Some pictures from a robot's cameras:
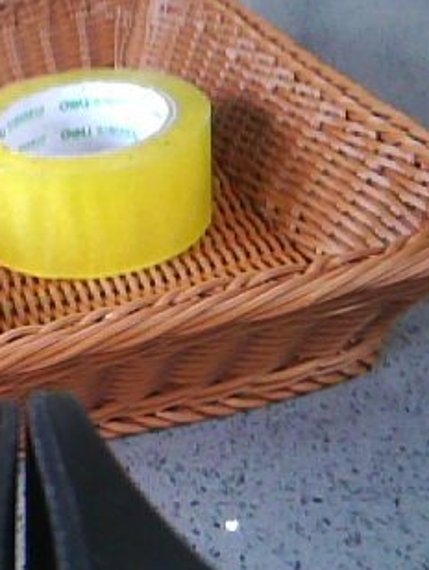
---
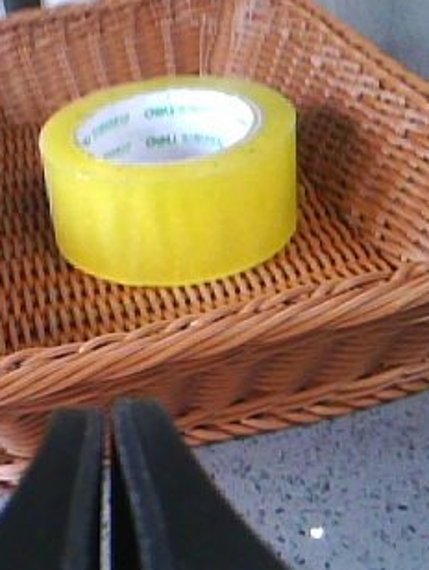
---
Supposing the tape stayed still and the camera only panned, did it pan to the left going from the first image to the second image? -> yes
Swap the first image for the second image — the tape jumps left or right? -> right
